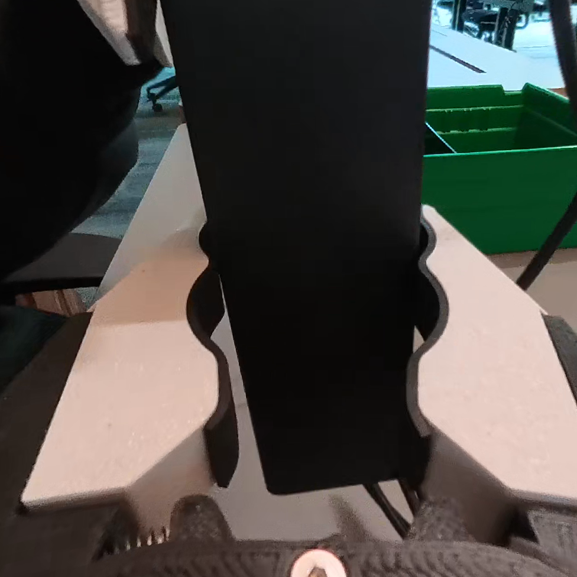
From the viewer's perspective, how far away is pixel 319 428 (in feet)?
0.436

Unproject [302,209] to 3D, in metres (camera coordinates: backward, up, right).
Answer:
(-0.098, 0.017, 0.003)

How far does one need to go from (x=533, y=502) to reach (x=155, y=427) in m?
0.053

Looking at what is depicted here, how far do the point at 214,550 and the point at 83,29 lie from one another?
0.729 feet

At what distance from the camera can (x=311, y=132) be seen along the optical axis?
8.9 cm

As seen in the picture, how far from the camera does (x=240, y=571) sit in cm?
5.4

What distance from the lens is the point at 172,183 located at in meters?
0.580

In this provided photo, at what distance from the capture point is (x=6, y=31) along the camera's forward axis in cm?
19.0

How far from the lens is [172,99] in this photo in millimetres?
3801

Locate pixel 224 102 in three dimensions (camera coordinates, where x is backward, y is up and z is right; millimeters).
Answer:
(-86, 35, -11)

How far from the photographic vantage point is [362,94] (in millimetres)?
85

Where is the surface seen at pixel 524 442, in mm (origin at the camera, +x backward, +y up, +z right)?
(-68, -21, 34)

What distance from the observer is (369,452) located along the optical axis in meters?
0.138

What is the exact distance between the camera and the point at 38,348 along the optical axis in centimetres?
36.0
